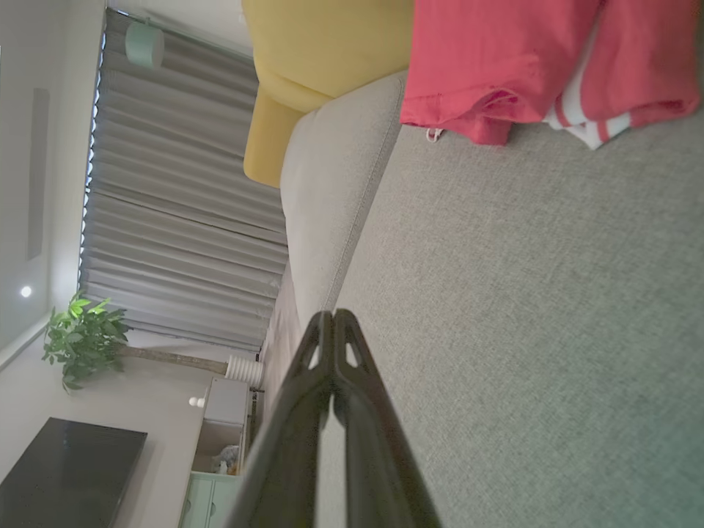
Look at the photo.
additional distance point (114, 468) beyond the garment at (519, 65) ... 209.3 centimeters.
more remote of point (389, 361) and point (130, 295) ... Point (130, 295).
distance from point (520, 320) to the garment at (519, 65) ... 10.4 centimeters.
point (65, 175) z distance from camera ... 322.9 centimeters.
